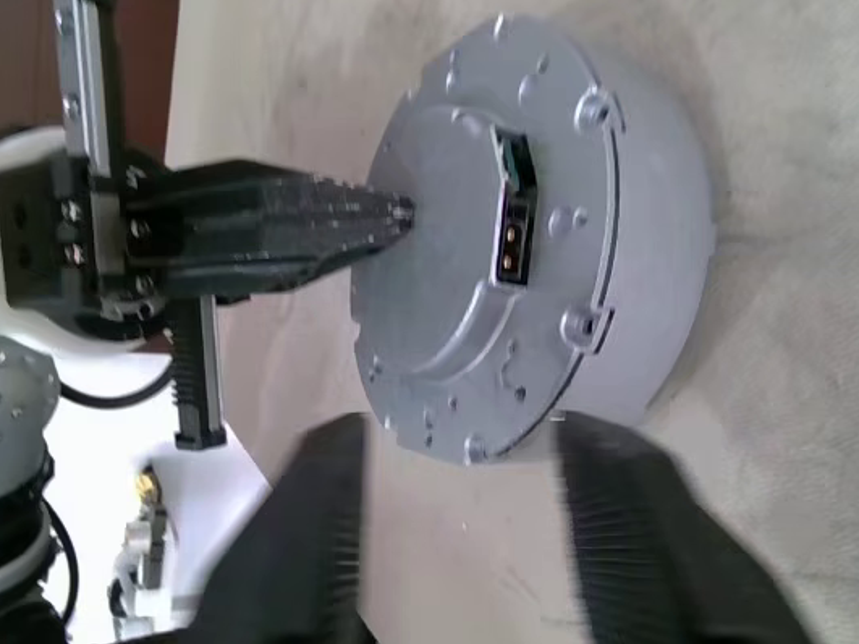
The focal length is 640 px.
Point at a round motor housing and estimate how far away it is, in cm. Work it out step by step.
Location: (654, 227)
Opposite edges: (478, 464), (581, 49)
Span in pixels = √((581 - 478)² + (464 - 49)²) = 428 px
Actual span ≈ 7.9 cm
Depth = focal length × actual span / span in pixels = 640 × 7.9 / 428 = 11.8 cm
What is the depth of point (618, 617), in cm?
7.3
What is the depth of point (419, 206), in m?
0.140
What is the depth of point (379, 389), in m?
0.160
